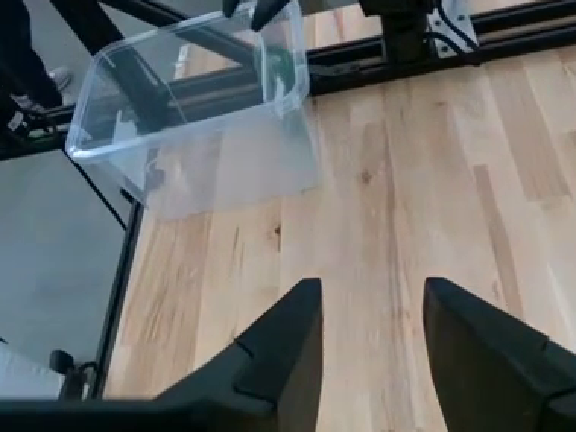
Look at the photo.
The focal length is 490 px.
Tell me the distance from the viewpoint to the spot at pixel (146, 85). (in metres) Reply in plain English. Looking through the camera, the spot at pixel (146, 85) is about 0.647 metres away.
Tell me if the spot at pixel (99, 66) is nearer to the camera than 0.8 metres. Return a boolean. true
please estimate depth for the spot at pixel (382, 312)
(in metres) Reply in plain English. The spot at pixel (382, 312) sits 0.470 metres from the camera.
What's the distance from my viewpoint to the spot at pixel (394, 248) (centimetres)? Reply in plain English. The distance between the lens and the spot at pixel (394, 248) is 50.5 centimetres.
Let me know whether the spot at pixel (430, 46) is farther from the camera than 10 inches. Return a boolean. true
